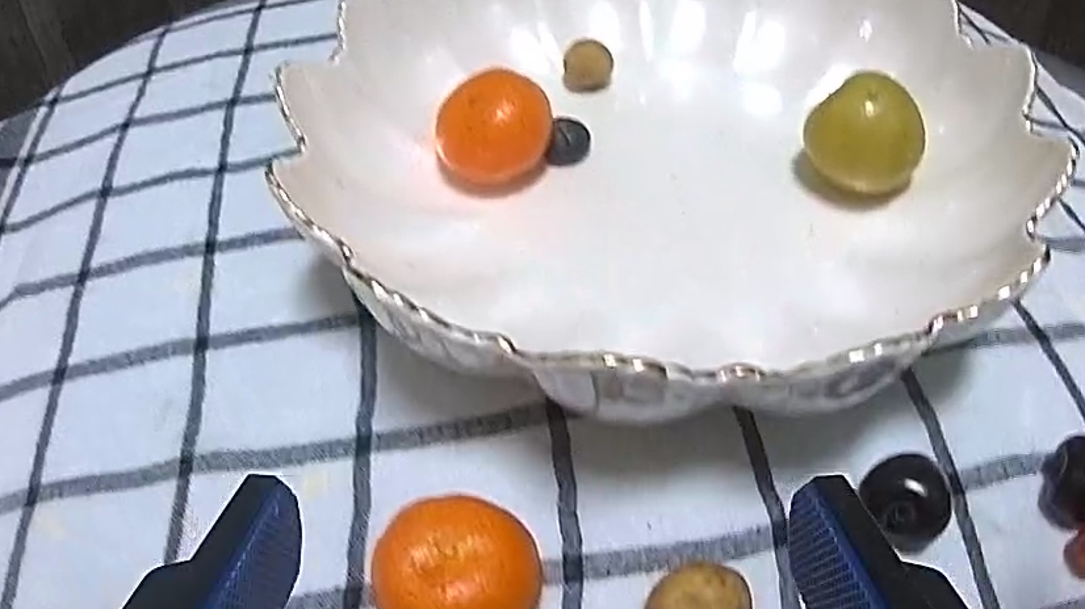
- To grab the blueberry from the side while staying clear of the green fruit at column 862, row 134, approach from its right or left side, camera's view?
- left
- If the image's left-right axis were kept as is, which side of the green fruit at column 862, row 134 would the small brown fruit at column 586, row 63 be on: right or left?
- left
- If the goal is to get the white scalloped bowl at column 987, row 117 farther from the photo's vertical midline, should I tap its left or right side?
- left
